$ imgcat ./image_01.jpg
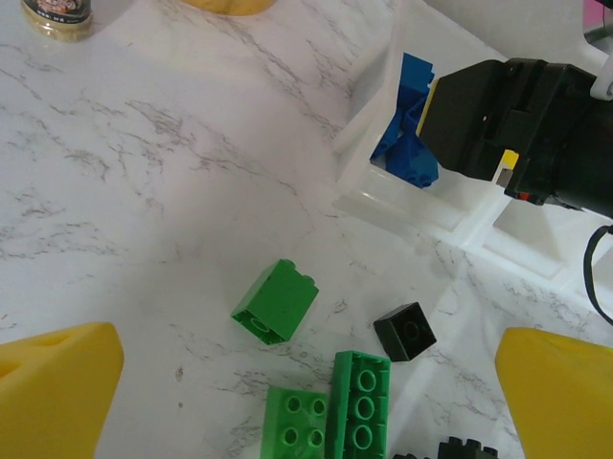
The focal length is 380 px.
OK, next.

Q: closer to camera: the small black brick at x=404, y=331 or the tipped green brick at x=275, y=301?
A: It looks like the tipped green brick is nearer.
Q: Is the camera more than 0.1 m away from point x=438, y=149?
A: Yes.
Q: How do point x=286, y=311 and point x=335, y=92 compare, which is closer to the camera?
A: That's point x=286, y=311.
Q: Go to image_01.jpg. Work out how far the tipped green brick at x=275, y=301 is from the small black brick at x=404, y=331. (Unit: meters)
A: My estimate is 0.103 m.
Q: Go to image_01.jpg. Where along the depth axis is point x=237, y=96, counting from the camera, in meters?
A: That's 0.295 m.
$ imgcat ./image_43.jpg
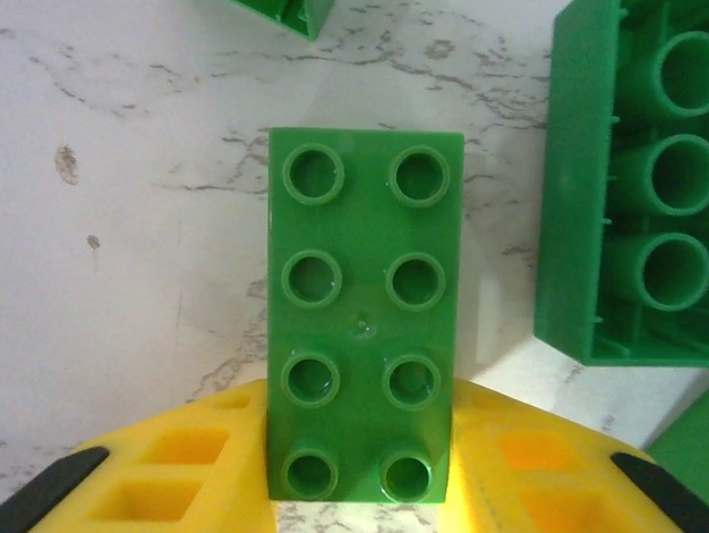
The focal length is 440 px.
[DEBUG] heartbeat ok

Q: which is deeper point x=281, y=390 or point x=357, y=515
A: The farther one is point x=357, y=515.
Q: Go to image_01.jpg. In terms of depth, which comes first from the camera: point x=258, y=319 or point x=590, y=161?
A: Point x=590, y=161 is closer.
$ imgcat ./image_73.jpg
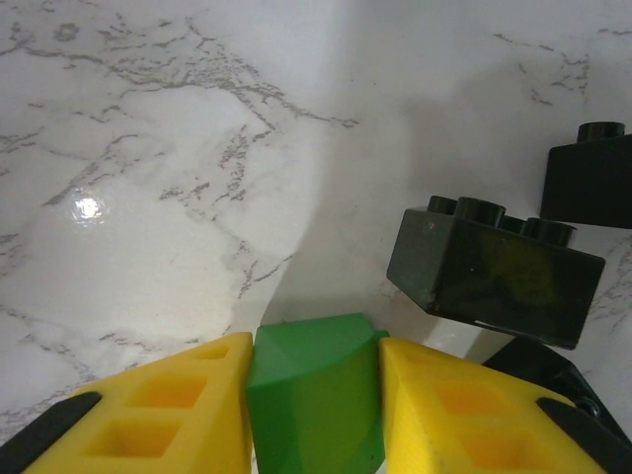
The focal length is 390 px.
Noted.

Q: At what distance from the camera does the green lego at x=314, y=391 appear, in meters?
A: It's 0.079 m away.
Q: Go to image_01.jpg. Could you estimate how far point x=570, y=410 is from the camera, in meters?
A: Point x=570, y=410 sits about 0.070 m away.
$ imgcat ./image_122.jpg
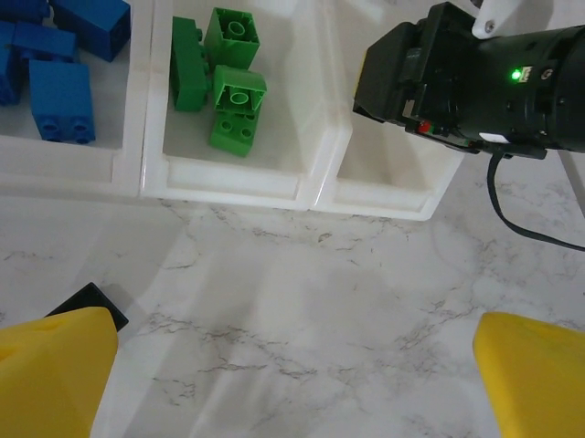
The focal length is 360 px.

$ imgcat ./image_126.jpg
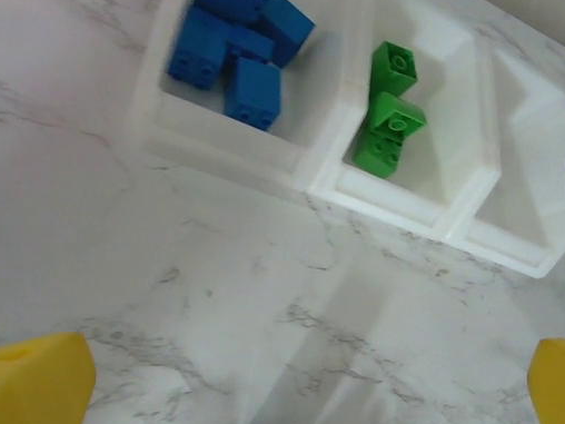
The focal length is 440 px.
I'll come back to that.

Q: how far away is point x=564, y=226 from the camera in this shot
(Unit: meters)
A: It's about 0.364 m away.
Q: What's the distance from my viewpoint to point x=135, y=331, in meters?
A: The depth is 0.248 m.
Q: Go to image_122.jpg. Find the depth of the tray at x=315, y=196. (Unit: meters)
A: It's 0.267 m away.
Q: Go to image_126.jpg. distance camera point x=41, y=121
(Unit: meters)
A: Looks like 0.268 m.
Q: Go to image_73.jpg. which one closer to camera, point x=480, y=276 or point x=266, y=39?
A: Closer: point x=480, y=276
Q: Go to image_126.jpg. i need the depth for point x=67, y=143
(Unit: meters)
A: The camera is 0.270 m from point x=67, y=143.
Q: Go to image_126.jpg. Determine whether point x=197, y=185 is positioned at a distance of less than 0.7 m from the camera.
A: Yes.
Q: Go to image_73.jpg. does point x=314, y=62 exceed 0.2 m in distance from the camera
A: No.
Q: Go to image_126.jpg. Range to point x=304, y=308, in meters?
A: Roughly 0.297 m from the viewpoint.
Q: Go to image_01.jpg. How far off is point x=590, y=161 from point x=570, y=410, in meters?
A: Close to 0.144 m.
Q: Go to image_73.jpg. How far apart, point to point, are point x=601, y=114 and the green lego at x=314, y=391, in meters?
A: About 0.102 m apart.
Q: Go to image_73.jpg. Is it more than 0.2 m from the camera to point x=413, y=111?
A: No.
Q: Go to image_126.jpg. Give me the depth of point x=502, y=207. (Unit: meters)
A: The camera is 0.426 m from point x=502, y=207.
